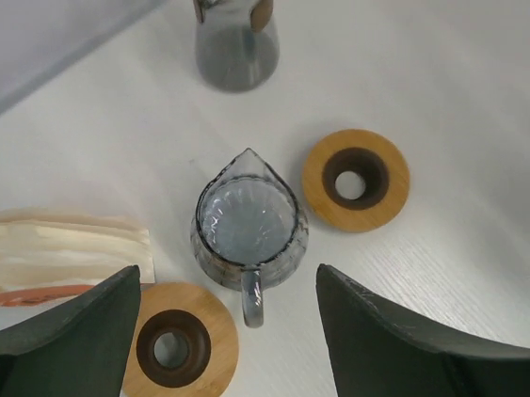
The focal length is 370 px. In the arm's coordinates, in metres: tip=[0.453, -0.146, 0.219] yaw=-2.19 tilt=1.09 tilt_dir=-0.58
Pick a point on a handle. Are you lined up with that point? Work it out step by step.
Handle: pixel (250, 277)
Spot straight below the gripper: (243, 287)
Offset right in the image ≈ 0.006 m
Offset up in the image ≈ 0.007 m
Image right, in the arm's axes = (cos(yaw), sin(yaw)) = (cos(-2.19), sin(-2.19)) = (-0.580, -0.814)
Image up, in the arm's axes = (-sin(yaw), cos(yaw)) = (0.814, -0.580)
Move = offset right · image right + offset up · image up = 0.006 · (-0.580, -0.814) + 0.007 · (0.814, -0.580) = (0.002, -0.009) m
Goal = tip + move = (0.453, -0.146) + (0.002, -0.009) = (0.455, -0.155) m
Distance to move = √(0.002² + (-0.009)²) = 0.009 m
Lined up (within 0.02 m)? 0.009 < 0.02, so yes
